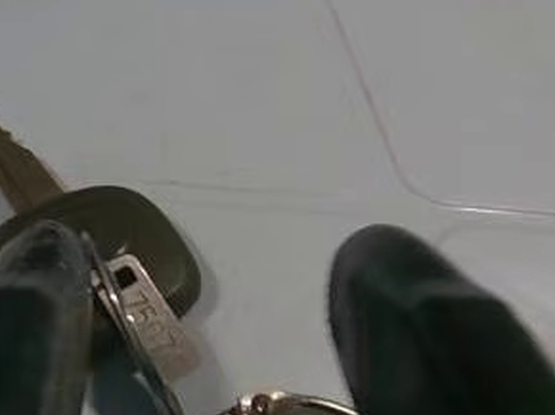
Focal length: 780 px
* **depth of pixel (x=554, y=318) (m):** 0.14
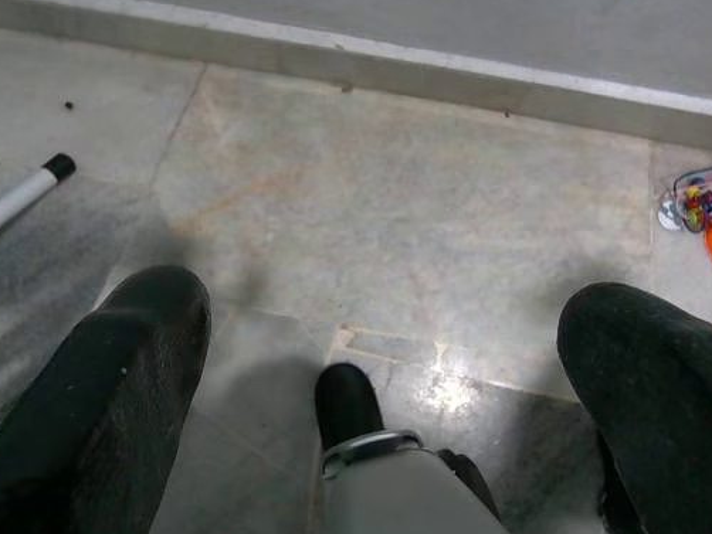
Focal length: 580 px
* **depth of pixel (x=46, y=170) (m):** 0.65
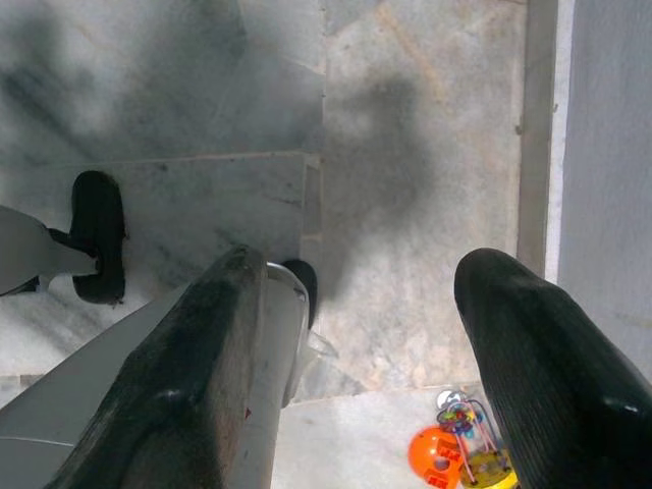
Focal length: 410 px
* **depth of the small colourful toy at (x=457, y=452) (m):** 0.62
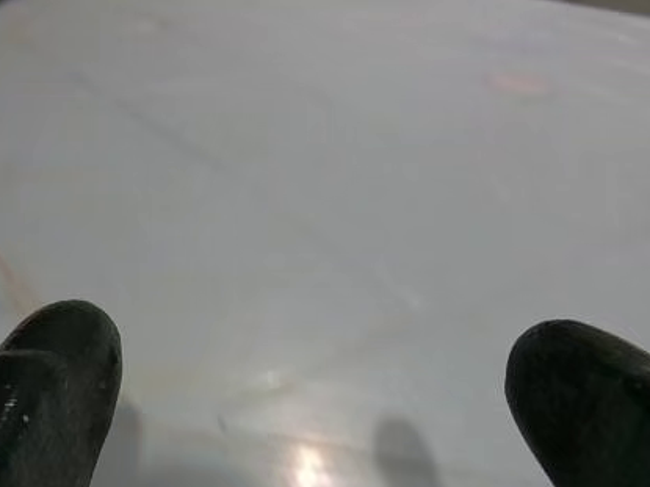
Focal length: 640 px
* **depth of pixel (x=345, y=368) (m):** 0.20
